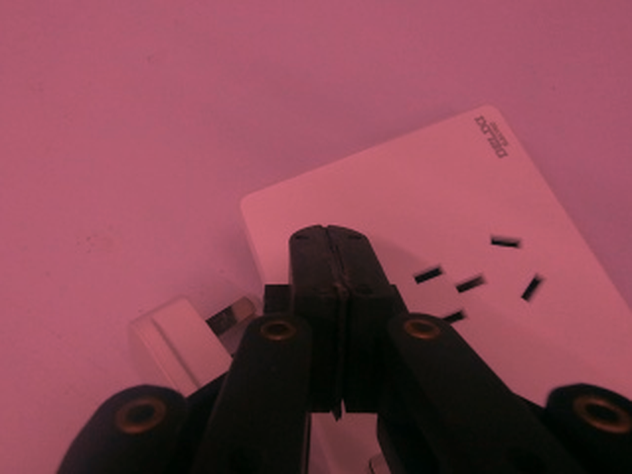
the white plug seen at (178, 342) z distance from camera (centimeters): 10.4
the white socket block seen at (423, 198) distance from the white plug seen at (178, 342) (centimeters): 7.7
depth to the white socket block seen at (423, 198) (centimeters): 12.4
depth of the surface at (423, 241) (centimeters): 11.9
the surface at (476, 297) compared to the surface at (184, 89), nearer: surface at (476, 297)
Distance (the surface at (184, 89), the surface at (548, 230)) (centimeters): 13.8
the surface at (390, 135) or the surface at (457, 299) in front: surface at (457, 299)
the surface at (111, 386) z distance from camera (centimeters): 13.4
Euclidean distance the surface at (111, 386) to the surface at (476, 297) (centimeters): 11.4
